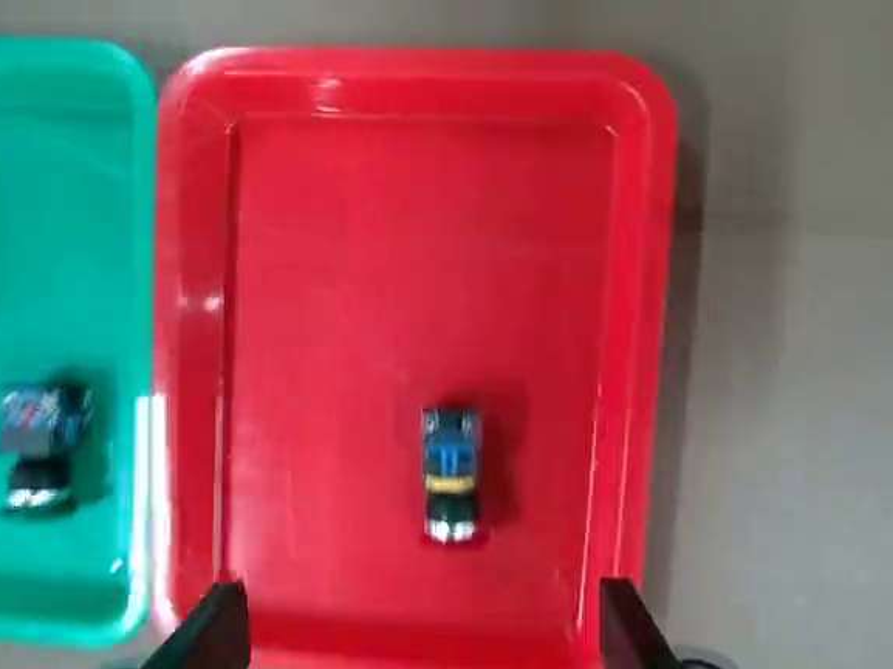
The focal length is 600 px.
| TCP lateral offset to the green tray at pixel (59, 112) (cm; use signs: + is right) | -23 |
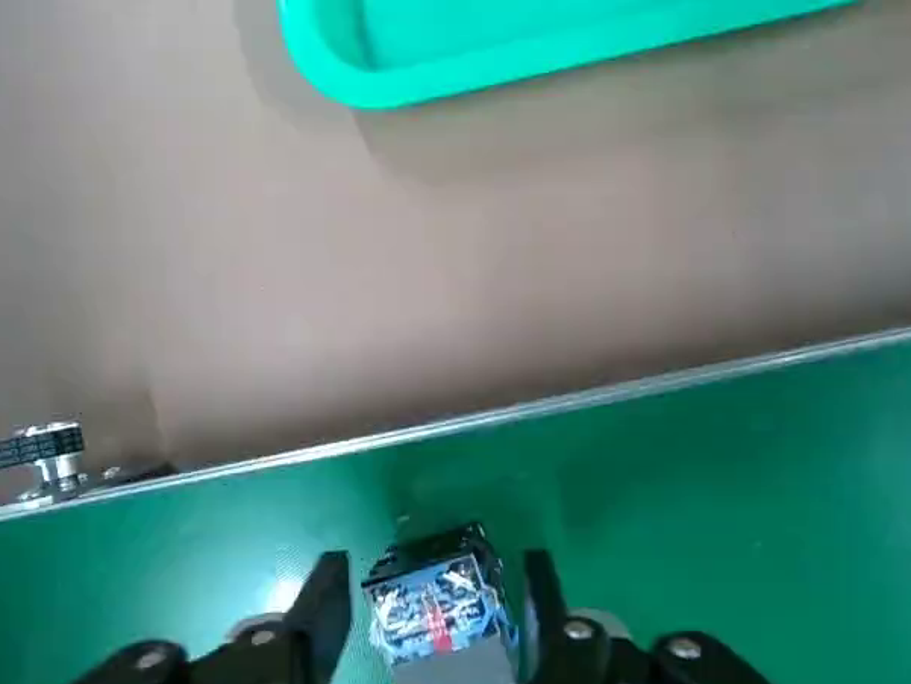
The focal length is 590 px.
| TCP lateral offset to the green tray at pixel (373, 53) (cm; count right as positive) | -3 |
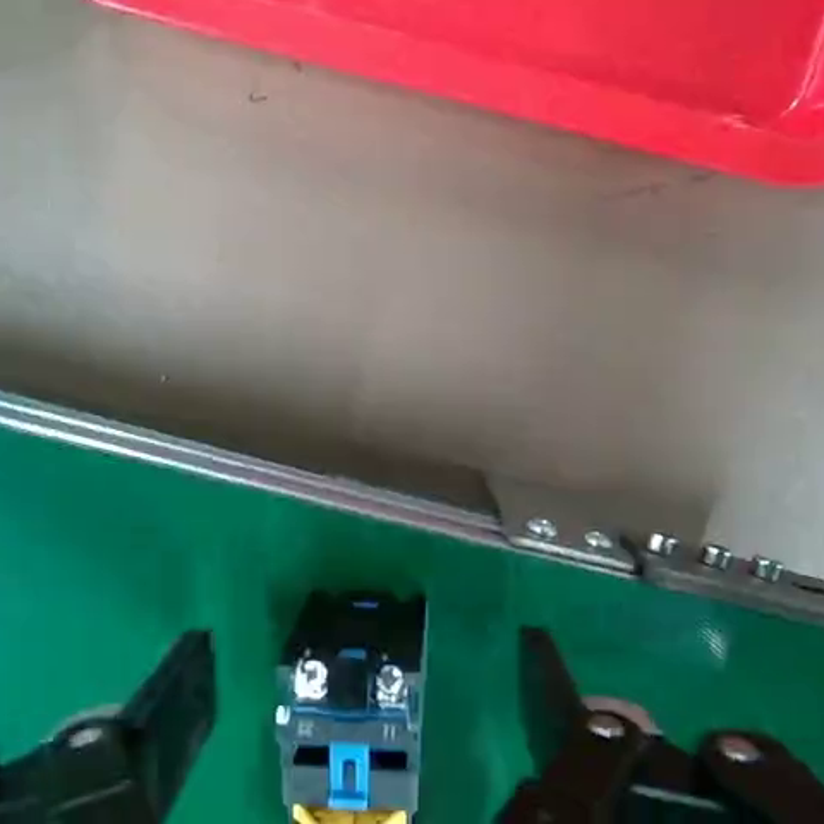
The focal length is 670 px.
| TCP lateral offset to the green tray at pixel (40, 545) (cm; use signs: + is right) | -9 |
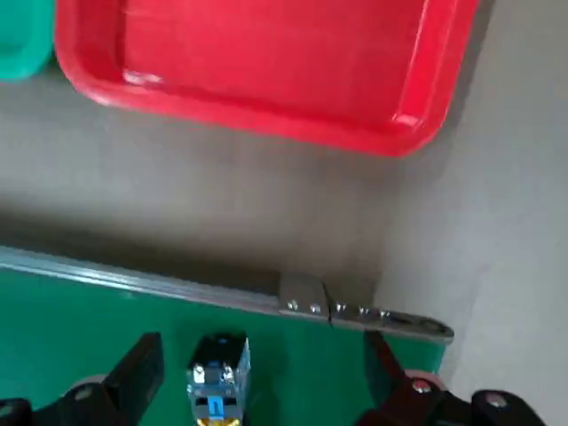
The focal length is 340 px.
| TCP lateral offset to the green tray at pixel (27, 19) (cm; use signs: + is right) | -18 |
